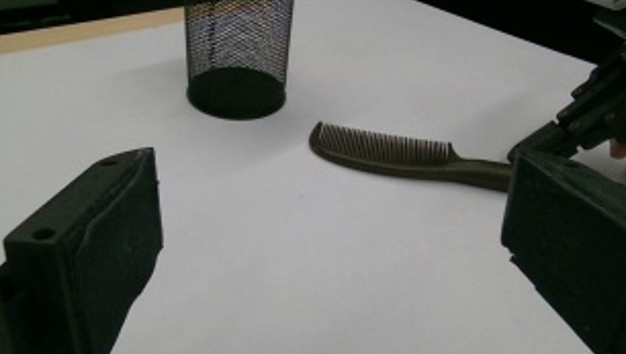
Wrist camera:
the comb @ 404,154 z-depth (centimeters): 33
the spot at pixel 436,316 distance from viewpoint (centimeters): 23
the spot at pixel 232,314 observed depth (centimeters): 21
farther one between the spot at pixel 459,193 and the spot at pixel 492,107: spot at pixel 492,107
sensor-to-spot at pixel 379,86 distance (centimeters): 43
